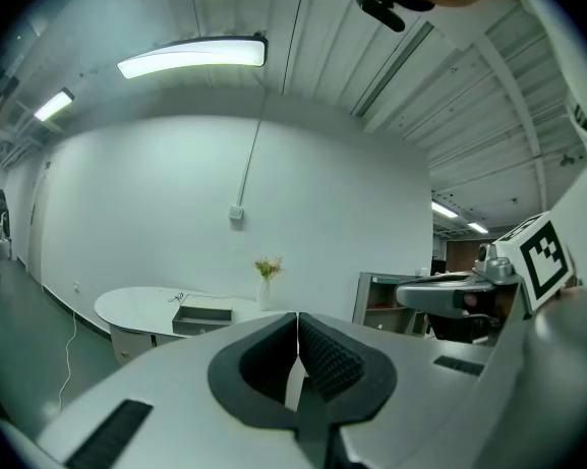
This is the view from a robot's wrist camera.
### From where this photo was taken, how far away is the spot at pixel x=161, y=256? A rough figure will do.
92 centimeters

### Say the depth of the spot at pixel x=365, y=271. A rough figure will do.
119 centimeters

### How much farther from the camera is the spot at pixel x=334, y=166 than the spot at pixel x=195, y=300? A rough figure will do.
56 centimeters

